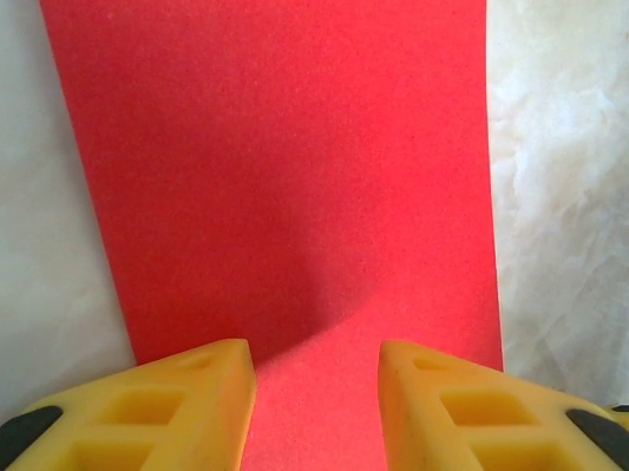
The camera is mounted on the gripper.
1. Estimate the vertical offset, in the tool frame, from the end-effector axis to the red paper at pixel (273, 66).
Up by 0.055 meters.
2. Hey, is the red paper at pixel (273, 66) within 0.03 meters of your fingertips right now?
No.
